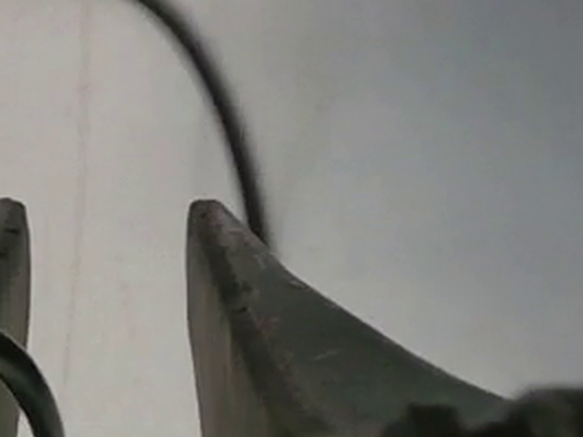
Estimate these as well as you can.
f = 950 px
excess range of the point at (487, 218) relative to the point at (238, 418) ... 8.1 centimeters
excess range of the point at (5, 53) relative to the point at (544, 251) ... 4.5 centimeters
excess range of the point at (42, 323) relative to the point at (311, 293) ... 12.0 centimeters
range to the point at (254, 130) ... 20.3 centimeters
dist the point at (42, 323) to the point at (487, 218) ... 10.6 centimeters
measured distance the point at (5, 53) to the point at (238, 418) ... 15.3 centimeters
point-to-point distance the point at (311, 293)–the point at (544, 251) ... 8.8 centimeters
